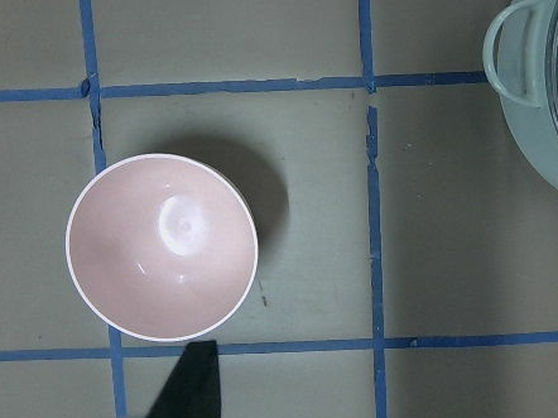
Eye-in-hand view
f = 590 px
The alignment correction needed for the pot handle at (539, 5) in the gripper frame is 11.1 centimetres right and 12.2 centimetres up.
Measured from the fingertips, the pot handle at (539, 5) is 29.1 centimetres away.
